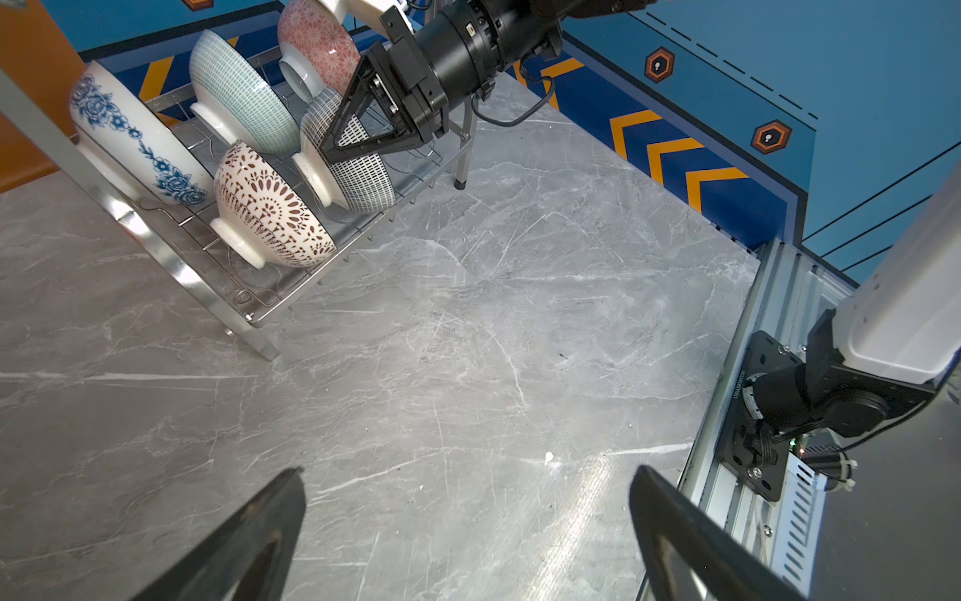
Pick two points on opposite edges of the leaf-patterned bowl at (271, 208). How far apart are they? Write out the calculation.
Physical size ≈ 6.4 cm
Opposite edges: (232, 248), (292, 189)
Size in the image = √((292 − 232)² + (248 − 189)²) = 84 px
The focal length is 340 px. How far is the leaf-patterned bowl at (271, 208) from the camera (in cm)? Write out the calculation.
Depth = focal length × physical size / size in the image = 340 × 6.4 / 84 = 25.9 cm
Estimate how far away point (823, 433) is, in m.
0.407
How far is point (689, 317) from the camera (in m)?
0.458
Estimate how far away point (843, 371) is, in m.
0.290
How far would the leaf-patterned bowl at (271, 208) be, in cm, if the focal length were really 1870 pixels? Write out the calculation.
Depth = focal length × physical size / size in the image = 1870 × 6.4 / 84 = 142.5 cm
